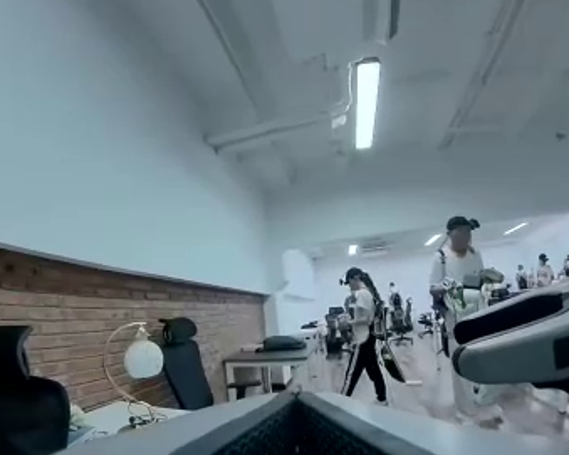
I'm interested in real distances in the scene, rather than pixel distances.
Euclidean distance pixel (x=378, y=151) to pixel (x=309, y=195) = 4 ft
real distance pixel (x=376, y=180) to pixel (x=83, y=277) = 12 ft
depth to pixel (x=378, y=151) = 13 ft
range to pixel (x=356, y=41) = 5 ft
